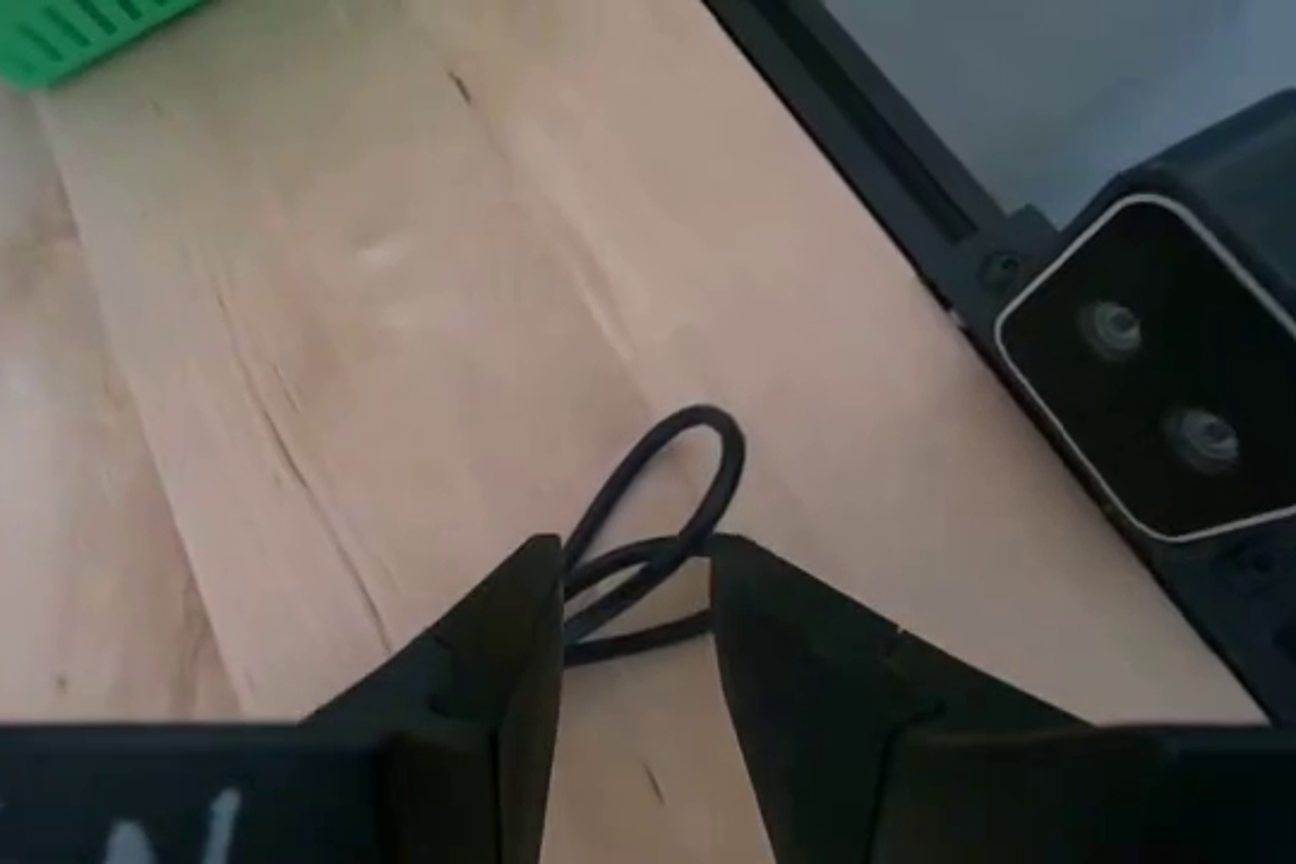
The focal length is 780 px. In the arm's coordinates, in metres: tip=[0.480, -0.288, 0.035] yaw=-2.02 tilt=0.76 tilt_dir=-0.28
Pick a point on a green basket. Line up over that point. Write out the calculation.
Green basket: pixel (32, 37)
Where the gripper would land: (654, 609)
Gap right in the image ≈ -0.134 m
Gap up in the image ≈ 0.128 m
Image right, in the arm's axes = (cos(yaw), sin(yaw)) = (cos(-2.02), sin(-2.02)) = (-0.434, -0.901)
Image up, in the arm's axes = (-sin(yaw), cos(yaw)) = (0.901, -0.434)
Move = gap right × image right + gap up × image up = -0.134 × (-0.434, -0.901) + 0.128 × (0.901, -0.434) = (0.173, 0.065) m
New position = tip + move = (0.480, -0.288) + (0.173, 0.065) = (0.653, -0.223) m
Length of the move = √(0.173² + 0.065²) = 0.185 m
Lined up to begin with (within 0.02 m)? 0.185 ≥ 0.02, so no
